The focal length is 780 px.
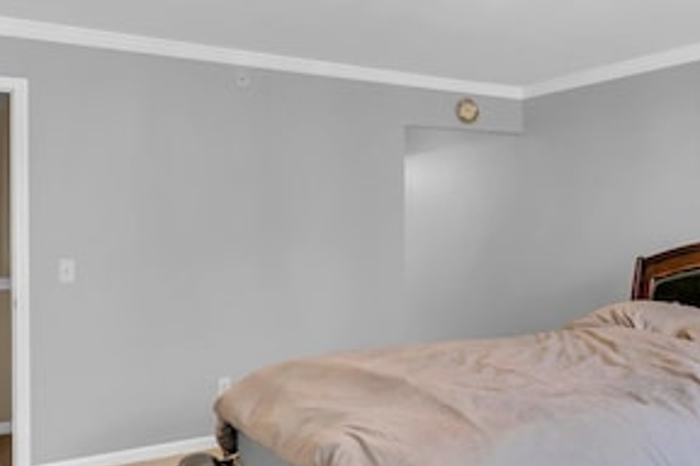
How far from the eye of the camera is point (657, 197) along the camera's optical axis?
173 inches

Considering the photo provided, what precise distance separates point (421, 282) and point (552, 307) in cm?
107

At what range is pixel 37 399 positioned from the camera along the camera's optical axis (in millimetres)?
4292

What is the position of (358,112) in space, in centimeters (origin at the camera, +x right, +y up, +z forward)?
(8, 76, 509)

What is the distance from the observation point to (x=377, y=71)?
5105 millimetres

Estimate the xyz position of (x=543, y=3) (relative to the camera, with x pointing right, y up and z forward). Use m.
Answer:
(0.90, 1.06, 3.56)

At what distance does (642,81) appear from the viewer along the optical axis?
14.8ft

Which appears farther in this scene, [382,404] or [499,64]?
[499,64]

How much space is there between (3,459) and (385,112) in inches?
118

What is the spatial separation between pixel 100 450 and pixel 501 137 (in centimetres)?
332

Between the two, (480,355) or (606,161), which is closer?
(480,355)

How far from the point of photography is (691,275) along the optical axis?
379 cm

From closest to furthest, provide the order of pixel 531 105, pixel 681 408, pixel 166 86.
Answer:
pixel 681 408 → pixel 166 86 → pixel 531 105

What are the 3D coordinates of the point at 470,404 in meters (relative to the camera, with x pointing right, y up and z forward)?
(0.33, -0.46, 2.07)

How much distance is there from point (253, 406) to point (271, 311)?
2307 millimetres

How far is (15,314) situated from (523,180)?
10.7ft

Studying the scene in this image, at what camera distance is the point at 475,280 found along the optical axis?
5.84 m

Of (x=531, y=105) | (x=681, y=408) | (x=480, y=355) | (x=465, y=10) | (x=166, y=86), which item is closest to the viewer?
(x=681, y=408)

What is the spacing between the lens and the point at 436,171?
242 inches

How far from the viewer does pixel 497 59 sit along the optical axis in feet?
15.5

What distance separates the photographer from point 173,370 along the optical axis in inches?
181

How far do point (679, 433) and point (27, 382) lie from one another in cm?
340
